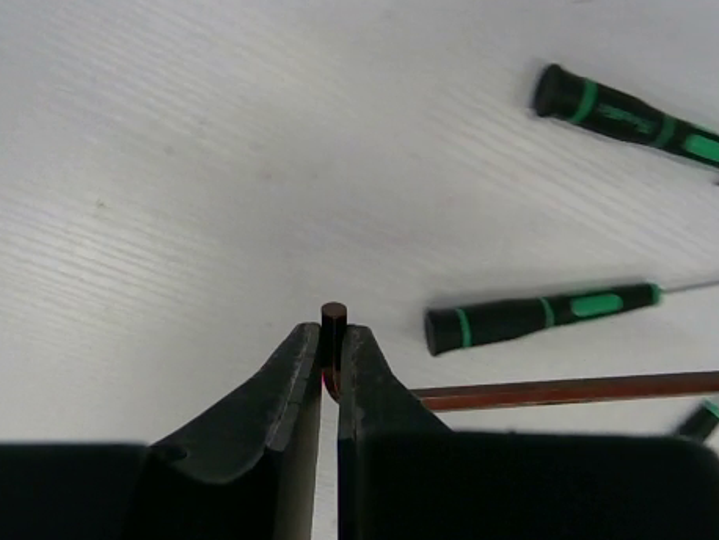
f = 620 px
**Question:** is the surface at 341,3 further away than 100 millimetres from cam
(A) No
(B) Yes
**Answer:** (B) Yes

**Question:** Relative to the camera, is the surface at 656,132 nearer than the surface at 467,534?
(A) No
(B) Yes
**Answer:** (A) No

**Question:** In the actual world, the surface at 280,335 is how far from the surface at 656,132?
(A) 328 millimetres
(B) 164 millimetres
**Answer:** (B) 164 millimetres

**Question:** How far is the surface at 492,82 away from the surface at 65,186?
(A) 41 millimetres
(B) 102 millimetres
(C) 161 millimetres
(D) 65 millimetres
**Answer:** (C) 161 millimetres

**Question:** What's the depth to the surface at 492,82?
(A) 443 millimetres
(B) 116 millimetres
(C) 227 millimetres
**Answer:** (C) 227 millimetres

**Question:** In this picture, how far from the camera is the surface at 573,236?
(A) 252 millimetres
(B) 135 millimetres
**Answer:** (A) 252 millimetres

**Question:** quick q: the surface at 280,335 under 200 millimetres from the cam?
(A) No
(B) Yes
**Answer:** (A) No

